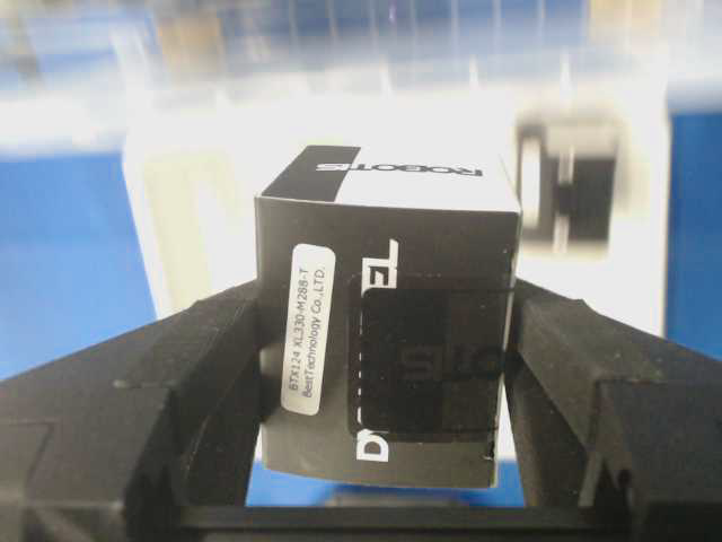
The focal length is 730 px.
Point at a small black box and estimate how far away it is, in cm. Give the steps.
Position in the image: (387, 259)
Opposite edges: (259, 305), (506, 329)
Apparent size = sqrt((506 - 259)^2 + (329 - 305)^2) = 248 px
Real size ≈ 4.5 cm
Depth = focal length * real size / apparent size = 730 * 4.5 / 248 = 13.2 cm
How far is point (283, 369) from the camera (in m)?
0.14
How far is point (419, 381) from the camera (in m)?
0.13
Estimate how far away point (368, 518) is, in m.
0.08
